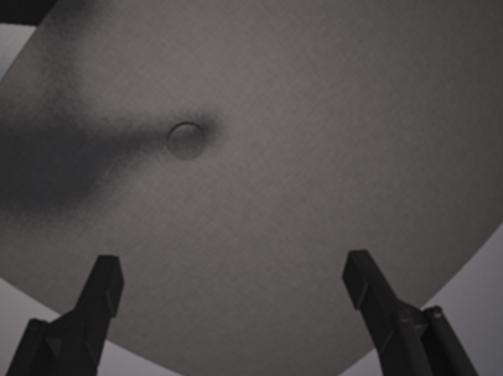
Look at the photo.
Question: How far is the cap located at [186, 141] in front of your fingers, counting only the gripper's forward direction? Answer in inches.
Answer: 10.7 in

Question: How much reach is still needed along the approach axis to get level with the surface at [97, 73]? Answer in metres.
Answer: 0.279 m

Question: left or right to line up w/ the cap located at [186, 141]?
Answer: Left

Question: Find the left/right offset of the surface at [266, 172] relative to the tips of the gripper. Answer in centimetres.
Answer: 6.4 cm to the right

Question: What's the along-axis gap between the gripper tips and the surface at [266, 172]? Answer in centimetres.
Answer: 29.3 cm

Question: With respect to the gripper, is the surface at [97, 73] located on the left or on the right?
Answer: Left

